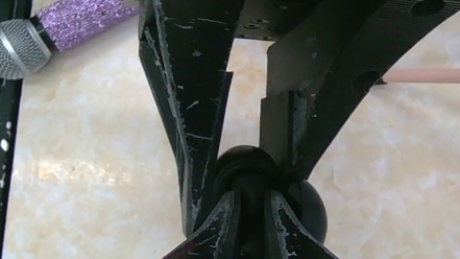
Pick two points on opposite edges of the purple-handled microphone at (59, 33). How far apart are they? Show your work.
Physical size: about 3.9 cm
Edges: (48, 7), (66, 50)
Size in pixels = sqrt((66 - 48)^2 + (50 - 7)^2) = 47 px
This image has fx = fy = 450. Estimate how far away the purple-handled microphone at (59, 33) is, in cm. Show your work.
Depth = focal length * physical size / size in pixels = 450 * 3.9 / 47 = 37.3 cm
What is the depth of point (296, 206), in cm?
14.4
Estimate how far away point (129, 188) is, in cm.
42.7
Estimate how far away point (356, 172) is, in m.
0.467
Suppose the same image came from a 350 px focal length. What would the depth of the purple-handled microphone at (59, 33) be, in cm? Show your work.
Depth = focal length * physical size / size in pixels = 350 * 3.9 / 47 = 29.0 cm
